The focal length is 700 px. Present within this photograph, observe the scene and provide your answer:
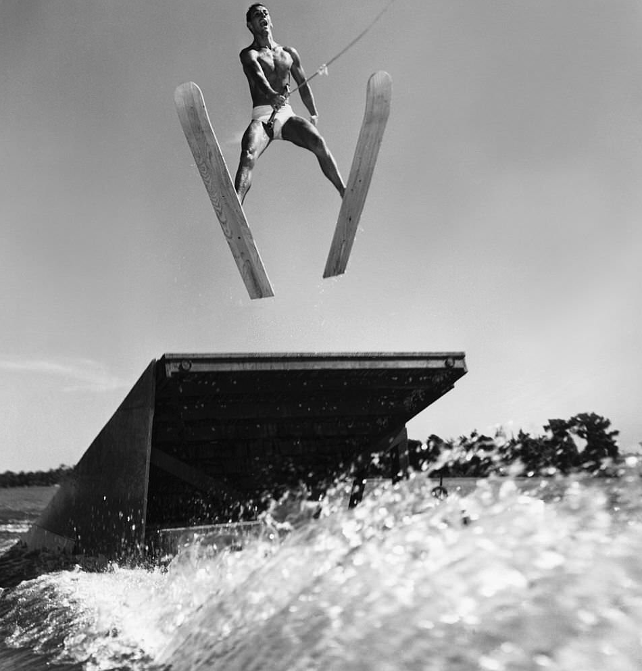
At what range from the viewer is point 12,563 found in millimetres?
7115

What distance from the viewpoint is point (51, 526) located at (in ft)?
23.3

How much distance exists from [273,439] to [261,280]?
4.25 ft

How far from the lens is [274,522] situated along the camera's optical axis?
4997mm

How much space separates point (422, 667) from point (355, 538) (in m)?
1.44

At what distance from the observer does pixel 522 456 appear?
120 inches

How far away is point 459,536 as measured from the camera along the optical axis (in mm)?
2474

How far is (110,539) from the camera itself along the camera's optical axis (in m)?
4.64

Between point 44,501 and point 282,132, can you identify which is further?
point 44,501

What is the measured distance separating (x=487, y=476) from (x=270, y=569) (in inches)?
41.5

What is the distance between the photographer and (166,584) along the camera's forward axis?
363 centimetres

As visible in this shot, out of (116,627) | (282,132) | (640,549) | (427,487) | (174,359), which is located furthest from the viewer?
(282,132)

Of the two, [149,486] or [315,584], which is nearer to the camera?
[315,584]

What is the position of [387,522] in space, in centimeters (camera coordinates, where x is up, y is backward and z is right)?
(-96, -357, 34)

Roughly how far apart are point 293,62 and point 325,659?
545cm

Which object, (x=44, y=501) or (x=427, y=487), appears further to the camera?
(x=44, y=501)

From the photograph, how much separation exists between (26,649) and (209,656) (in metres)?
1.29

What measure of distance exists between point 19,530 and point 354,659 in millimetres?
11290

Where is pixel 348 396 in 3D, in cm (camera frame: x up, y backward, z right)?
(-41, -473, 19)

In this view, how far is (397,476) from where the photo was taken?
504cm

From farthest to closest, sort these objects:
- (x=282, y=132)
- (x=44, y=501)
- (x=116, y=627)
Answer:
(x=44, y=501), (x=282, y=132), (x=116, y=627)

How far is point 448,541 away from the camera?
8.10 ft

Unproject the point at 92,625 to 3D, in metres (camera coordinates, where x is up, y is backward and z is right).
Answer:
(-1.35, -3.24, -1.06)
